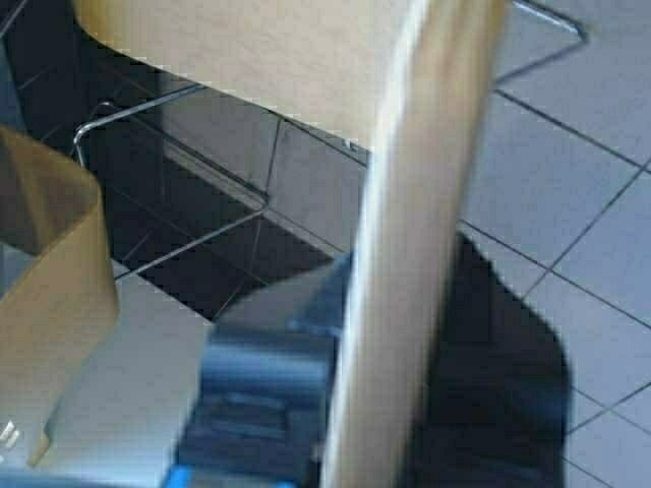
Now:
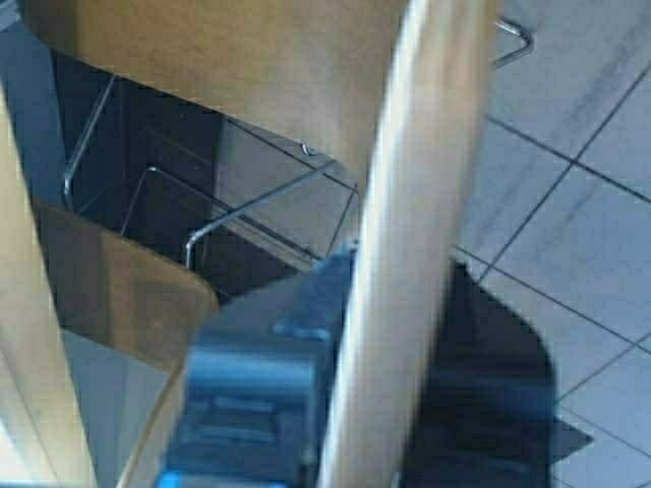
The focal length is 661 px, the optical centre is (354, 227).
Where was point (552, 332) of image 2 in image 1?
[545, 301]
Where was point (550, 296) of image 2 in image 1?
[541, 263]
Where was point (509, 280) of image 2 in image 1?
[499, 246]
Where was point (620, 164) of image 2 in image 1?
[602, 124]
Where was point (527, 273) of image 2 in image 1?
[516, 240]
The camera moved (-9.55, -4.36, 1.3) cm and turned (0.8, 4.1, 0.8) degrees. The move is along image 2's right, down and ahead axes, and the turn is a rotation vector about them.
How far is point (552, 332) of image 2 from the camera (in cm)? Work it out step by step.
Match in image 1: (545, 301)
Lens distortion: small
Corrected for the turn = (545, 301) rotated by (-0.8, -4.1, -0.8) degrees = (496, 307)
Shift in x = 496 - 552 = -56 px
Pixels from centre = 496 - 354 = 142 px
Depth = (focal length · move right - pixels from centre · move ahead) / shift = (661 · (-9.55) - 142 · 1.3) / (-56) = (-6312.55 - 184.6) / (-56) = -6497.15 / (-56) = 116.0 cm
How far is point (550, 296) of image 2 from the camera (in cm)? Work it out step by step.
Match in image 1: (541, 263)
Lens distortion: small
Corrected for the turn = (541, 263) rotated by (-0.8, -4.1, -0.8) degrees = (492, 269)
Shift in x = 492 - 550 = -58 px
Pixels from centre = 492 - 354 = 138 px
Depth = (focal length · move right - pixels from centre · move ahead) / shift = (661 · (-9.55) - 138 · 1.3) / (-58) = (-6312.55 - 179.4) / (-58) = -6491.95 / (-58) = 111.9 cm
